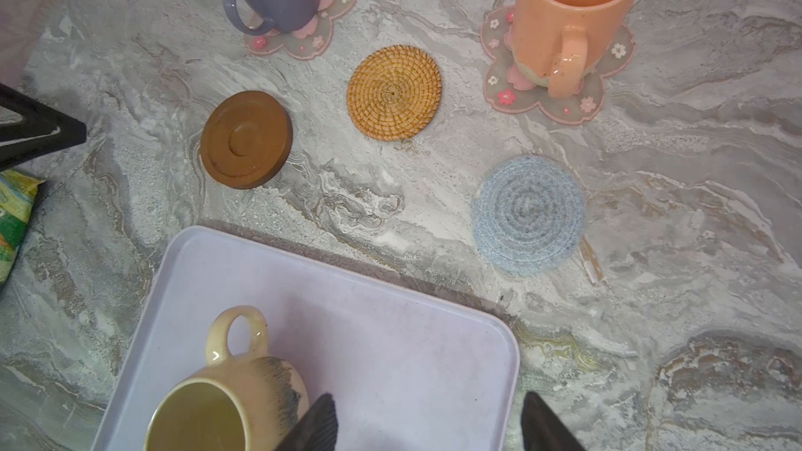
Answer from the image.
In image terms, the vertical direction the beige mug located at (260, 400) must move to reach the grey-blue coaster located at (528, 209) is up.
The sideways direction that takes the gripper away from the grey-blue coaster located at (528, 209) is left.
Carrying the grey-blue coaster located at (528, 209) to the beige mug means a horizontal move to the left in the frame.
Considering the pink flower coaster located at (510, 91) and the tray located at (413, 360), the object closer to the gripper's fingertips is the tray.
